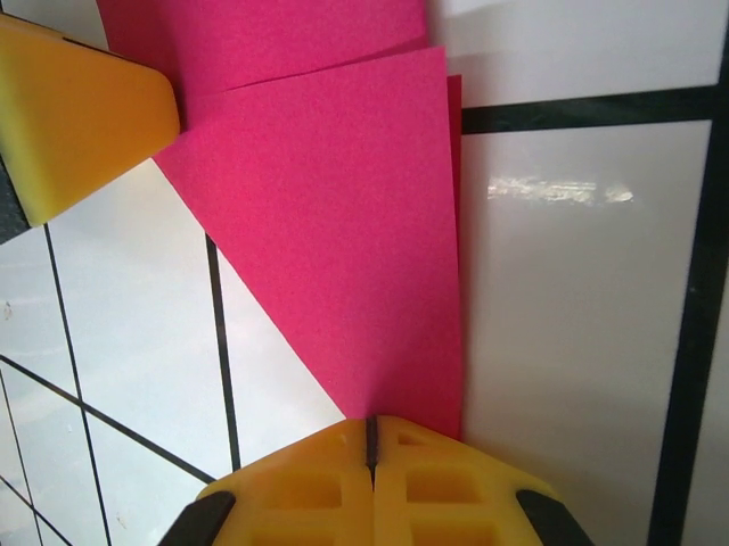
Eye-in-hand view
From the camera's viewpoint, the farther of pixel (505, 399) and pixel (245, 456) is pixel (245, 456).
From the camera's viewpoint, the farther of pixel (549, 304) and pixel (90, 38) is pixel (90, 38).
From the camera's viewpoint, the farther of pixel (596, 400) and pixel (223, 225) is pixel (223, 225).
